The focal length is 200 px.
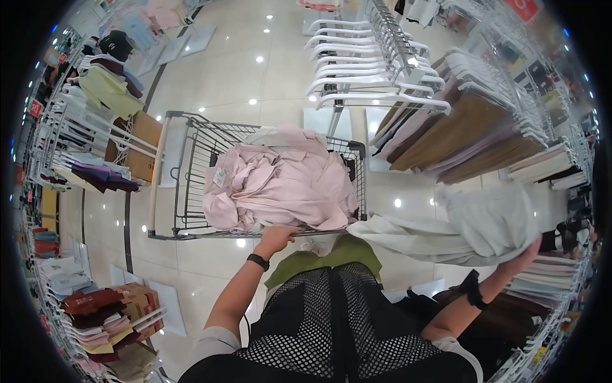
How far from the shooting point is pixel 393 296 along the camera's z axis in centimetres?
135.9

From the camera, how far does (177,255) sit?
53.95 inches

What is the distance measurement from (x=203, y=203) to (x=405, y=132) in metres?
0.986

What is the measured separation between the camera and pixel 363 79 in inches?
14.87

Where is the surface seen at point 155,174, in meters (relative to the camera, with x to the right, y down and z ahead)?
(-0.583, -0.050, 0.574)

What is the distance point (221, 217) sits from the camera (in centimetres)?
72.7

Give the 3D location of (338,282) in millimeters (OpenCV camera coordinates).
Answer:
(65, 209, 395)

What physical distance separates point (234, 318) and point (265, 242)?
25.5cm

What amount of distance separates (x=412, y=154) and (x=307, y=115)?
3.073ft

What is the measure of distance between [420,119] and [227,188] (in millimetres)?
941

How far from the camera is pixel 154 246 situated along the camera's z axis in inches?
49.43

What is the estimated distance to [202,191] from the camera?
2.381ft

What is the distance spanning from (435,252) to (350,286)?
0.326m

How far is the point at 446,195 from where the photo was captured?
18.97 inches

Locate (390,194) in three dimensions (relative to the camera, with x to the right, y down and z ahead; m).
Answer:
(0.834, 0.067, 1.889)

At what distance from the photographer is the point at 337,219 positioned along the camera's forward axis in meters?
0.713

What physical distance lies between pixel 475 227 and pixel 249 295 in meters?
0.594

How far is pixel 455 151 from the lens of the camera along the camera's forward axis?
3.035 ft
